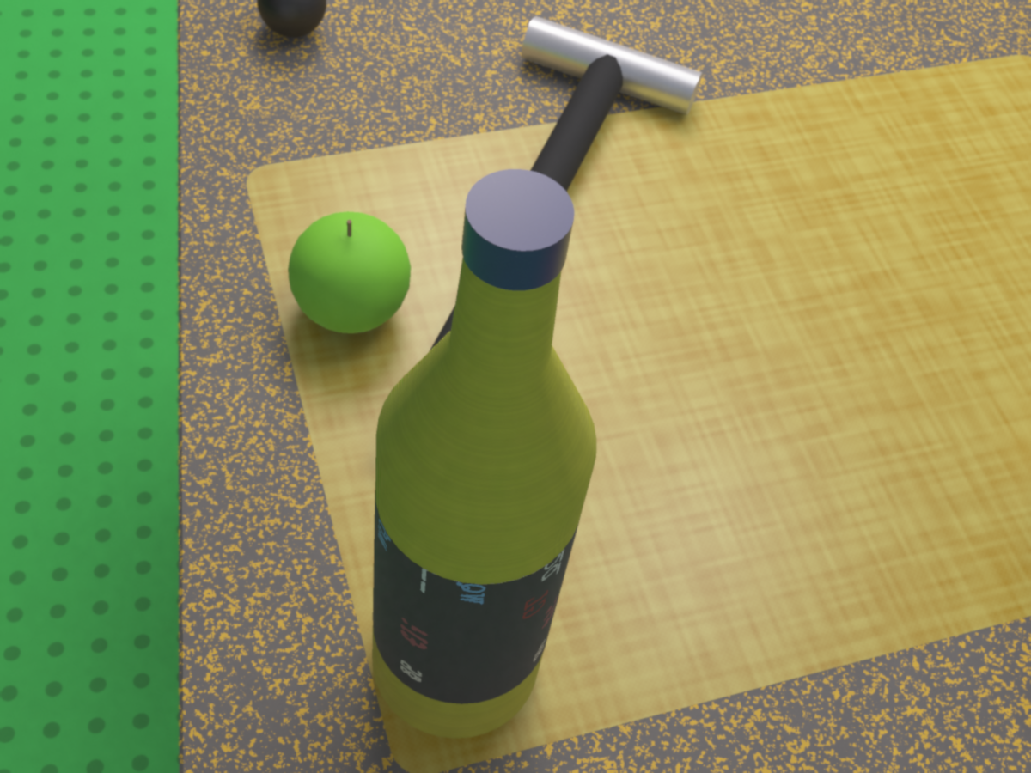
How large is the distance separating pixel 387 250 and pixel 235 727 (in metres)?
0.243

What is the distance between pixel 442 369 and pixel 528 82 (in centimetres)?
45.8

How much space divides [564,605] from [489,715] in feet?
0.251

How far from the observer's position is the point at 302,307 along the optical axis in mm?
685

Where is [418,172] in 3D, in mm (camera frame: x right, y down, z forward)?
(-57, -125, 782)

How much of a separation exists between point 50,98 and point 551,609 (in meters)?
1.327

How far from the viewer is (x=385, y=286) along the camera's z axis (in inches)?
26.56

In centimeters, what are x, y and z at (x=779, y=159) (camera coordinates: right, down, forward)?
(16.1, -13.9, 81.7)

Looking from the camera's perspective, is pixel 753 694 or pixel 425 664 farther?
pixel 753 694

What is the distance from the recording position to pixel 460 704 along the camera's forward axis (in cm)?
55.7

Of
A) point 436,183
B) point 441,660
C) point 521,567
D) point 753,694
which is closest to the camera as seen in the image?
point 521,567

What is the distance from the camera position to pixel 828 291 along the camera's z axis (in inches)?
29.89

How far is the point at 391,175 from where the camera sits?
77.9 centimetres

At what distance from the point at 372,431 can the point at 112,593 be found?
2.267 ft

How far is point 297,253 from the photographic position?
678 mm

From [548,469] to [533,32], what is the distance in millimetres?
464

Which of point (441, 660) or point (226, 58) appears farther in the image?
point (226, 58)

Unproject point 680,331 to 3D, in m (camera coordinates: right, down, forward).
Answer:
(0.090, -0.030, 0.733)

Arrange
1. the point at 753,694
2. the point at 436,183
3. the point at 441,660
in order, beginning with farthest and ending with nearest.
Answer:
the point at 436,183 → the point at 753,694 → the point at 441,660

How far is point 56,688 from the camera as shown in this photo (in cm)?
121.1

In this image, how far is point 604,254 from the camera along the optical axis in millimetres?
759

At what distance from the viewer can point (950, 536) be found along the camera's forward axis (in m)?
0.673
